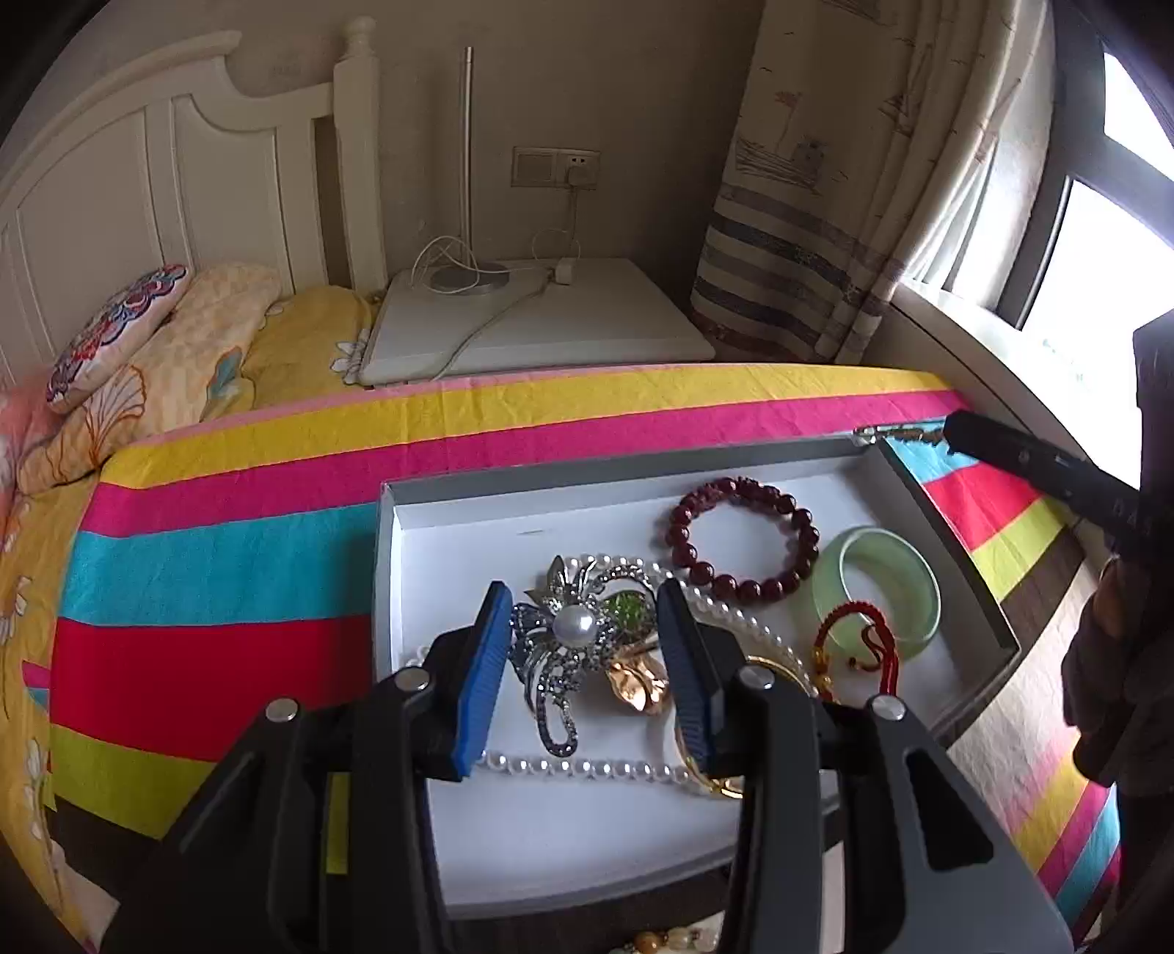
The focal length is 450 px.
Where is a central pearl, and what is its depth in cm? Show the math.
Location: (577, 627)
Endpoints: (552, 625), (597, 625)
Apparent size = 597 - 552 = 45 px
True size ~ 1.2 cm
Distance = focal length * true size / apparent size = 450 * 1.2 / 45 = 12.0 cm
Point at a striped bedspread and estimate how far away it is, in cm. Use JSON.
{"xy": [218, 584], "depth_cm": 16.9}
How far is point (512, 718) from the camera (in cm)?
14.8
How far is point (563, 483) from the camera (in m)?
0.212
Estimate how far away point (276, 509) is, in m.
0.205
